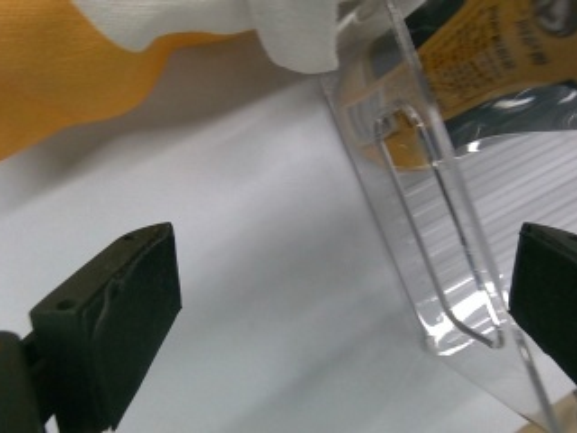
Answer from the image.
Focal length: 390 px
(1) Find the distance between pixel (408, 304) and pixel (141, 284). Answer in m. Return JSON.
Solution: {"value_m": 0.143}
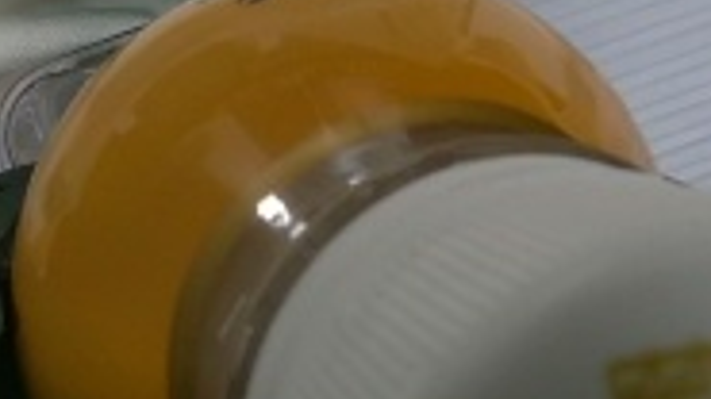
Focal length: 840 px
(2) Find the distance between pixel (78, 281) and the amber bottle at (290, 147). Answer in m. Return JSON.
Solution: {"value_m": 0.026}
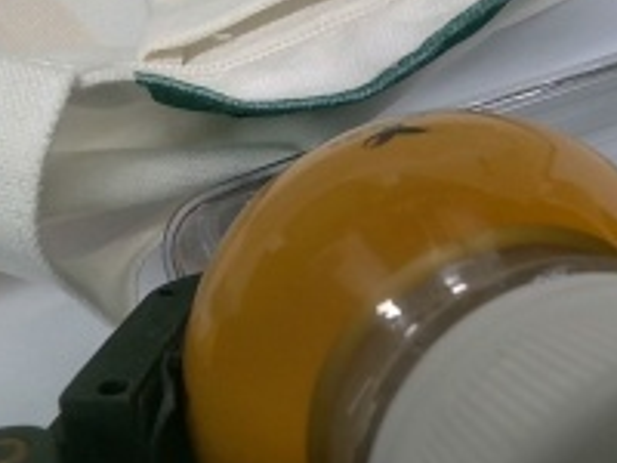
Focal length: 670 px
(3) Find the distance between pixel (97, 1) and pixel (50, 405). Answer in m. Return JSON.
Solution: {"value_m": 0.113}
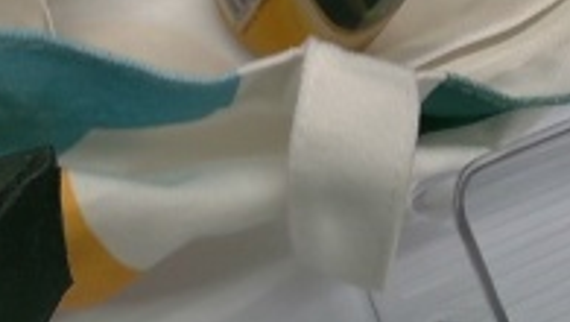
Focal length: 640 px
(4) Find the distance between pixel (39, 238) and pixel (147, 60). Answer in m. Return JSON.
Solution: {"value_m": 0.129}
